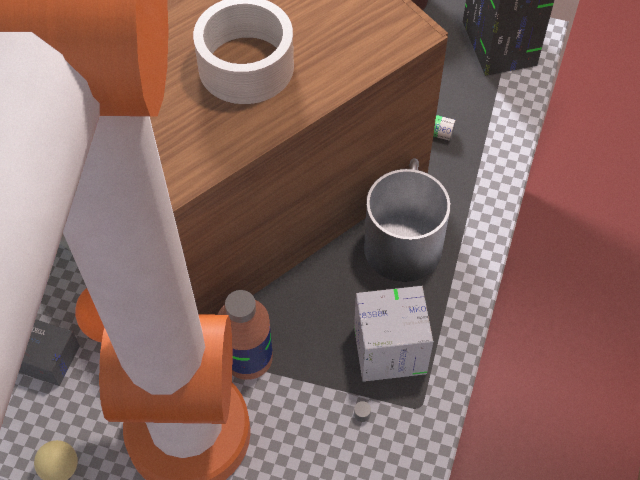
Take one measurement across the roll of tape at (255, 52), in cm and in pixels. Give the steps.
Actual size ~ 9.0 cm
Opposite edges: (196, 52), (292, 52)
Size in pixels = 292 - 196 = 96 px
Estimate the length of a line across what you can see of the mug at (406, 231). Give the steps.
Actual size ~ 13.7 cm
Opposite edges: (403, 281), (411, 160)
Size in pixels = sqrt((411 - 403)**2 + (281 - 160)**2) = 121 px
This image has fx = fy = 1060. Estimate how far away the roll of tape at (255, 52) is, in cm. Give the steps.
Distance from the camera = focal length * actual size / size in pixels = 1060 * 9.0 / 96 = 99.4 cm
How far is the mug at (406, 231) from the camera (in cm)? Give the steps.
Distance from the camera = focal length * actual size / size in pixels = 1060 * 13.7 / 121 = 120.0 cm
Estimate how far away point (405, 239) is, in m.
1.122
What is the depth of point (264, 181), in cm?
102.9
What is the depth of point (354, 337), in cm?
116.5
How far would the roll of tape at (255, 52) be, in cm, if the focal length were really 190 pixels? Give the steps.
Distance from the camera = focal length * actual size / size in pixels = 190 * 9.0 / 96 = 17.8 cm
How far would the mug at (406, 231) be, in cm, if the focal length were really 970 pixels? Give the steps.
Distance from the camera = focal length * actual size / size in pixels = 970 * 13.7 / 121 = 109.8 cm
